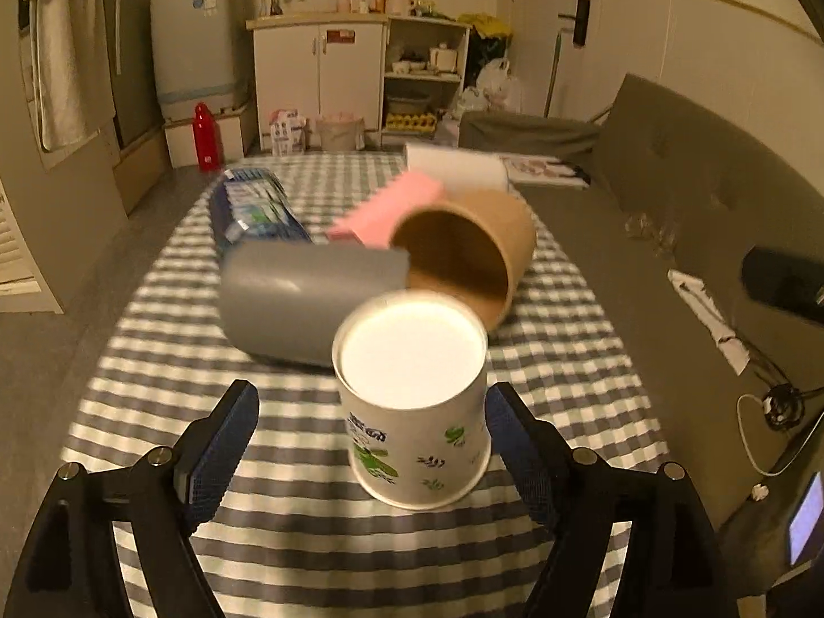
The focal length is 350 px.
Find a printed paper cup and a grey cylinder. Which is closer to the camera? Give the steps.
Printed paper cup: pixel (410, 354), depth ≈ 12.7 cm
Grey cylinder: pixel (287, 295), depth ≈ 17.1 cm
Depths: 12.7 < 17.1
Answer: printed paper cup
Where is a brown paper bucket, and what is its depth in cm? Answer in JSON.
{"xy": [470, 244], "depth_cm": 27.5}
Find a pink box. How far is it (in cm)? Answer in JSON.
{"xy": [372, 221], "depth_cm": 23.9}
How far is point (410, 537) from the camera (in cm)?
13.4
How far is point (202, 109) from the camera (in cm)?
148.7
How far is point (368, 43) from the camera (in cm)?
152.3
